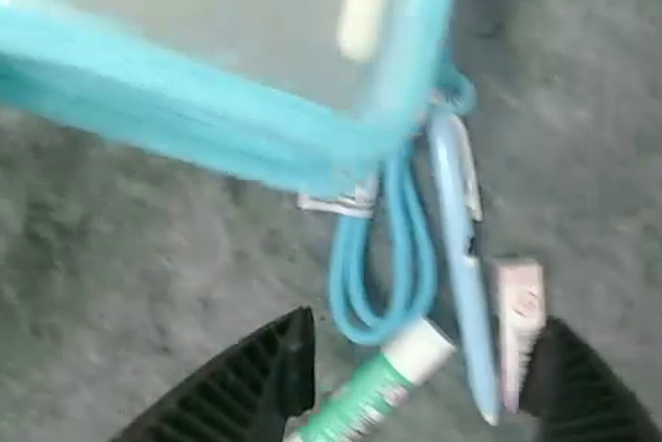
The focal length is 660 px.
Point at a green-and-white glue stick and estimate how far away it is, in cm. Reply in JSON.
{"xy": [382, 384], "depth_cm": 25.3}
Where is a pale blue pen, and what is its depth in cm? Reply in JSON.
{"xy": [444, 128], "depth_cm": 25.1}
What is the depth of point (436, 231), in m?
0.265
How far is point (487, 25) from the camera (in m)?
0.254
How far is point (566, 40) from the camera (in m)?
0.256
